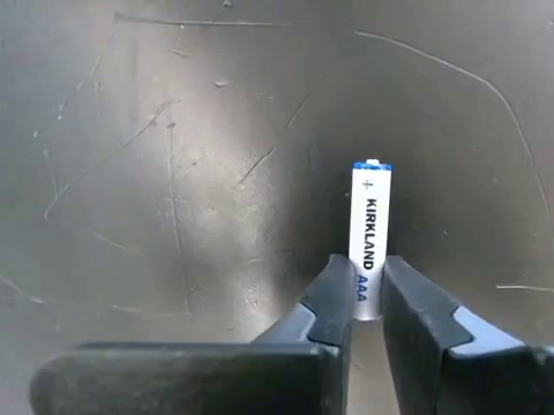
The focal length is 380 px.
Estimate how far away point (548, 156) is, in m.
0.104
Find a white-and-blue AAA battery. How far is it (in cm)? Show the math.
Location: (369, 232)
Opposite edges: (363, 319), (372, 159)
Span in the image = sqrt((372 - 363)^2 + (319 - 159)^2) = 160 px
True span ≈ 4.3 cm
Depth = focal length * true span / span in the image = 380 * 4.3 / 160 = 10.2 cm
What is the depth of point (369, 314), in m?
0.100
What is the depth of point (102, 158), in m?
0.102
